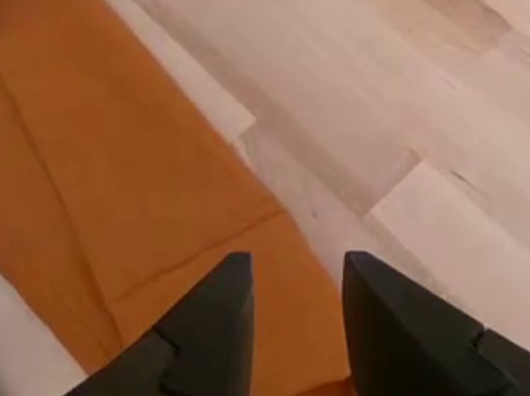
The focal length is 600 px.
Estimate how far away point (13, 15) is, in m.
0.365
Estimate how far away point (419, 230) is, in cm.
30.2
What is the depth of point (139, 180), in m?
0.323
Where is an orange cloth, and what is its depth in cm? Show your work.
Pixel: (41, 124)
Edges: (48, 323), (239, 159)
Span in pixels = √((239 − 48)² + (323 − 159)²) = 252 px
Actual span ≈ 13.1 cm
Depth = focal length × actual span ÷ span in pixels = 600 × 13.1 ÷ 252 = 31.2 cm
